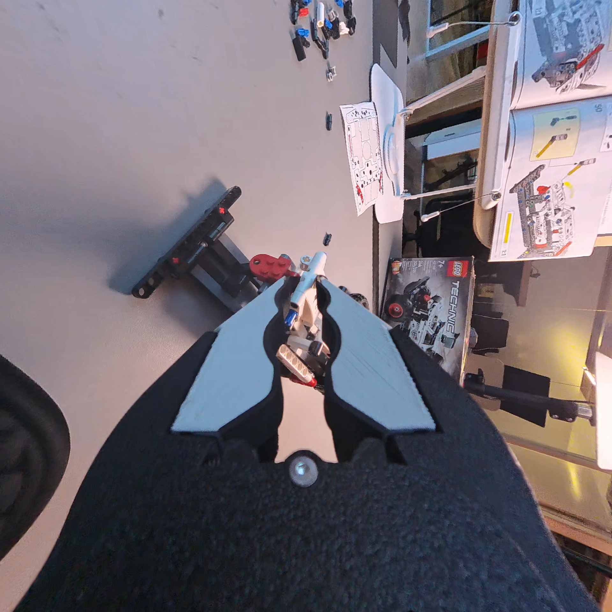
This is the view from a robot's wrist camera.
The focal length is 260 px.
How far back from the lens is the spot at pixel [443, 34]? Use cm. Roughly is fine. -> roughly 352 centimetres
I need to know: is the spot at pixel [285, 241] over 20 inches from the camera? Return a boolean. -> false
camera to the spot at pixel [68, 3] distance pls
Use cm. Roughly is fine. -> roughly 12 centimetres
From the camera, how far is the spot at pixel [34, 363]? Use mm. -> roughly 117 millimetres
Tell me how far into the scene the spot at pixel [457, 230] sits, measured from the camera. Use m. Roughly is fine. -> roughly 2.10 metres
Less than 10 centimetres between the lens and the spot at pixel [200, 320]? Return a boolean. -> false
